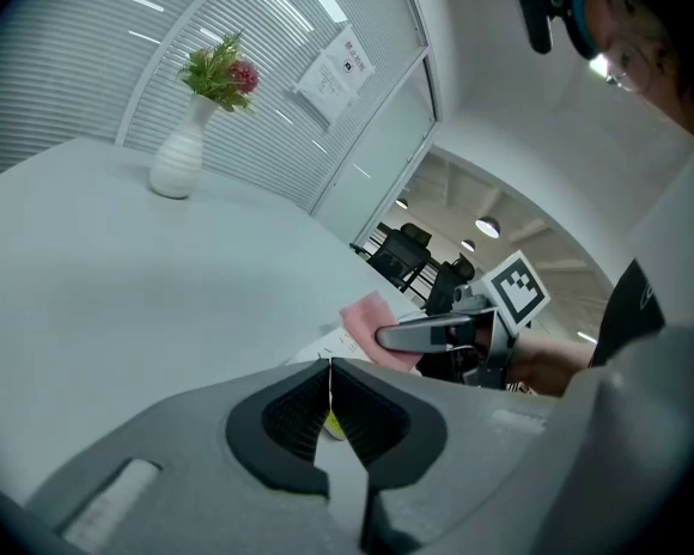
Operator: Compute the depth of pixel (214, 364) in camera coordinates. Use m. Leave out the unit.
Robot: 0.118
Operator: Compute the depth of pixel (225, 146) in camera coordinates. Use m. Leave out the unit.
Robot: 0.557
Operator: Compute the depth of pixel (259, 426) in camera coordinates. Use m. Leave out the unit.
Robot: 0.043
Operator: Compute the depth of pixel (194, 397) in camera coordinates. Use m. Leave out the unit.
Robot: 0.049
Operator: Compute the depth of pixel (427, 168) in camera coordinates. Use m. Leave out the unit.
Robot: 3.818
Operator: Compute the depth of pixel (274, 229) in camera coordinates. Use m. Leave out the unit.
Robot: 0.447
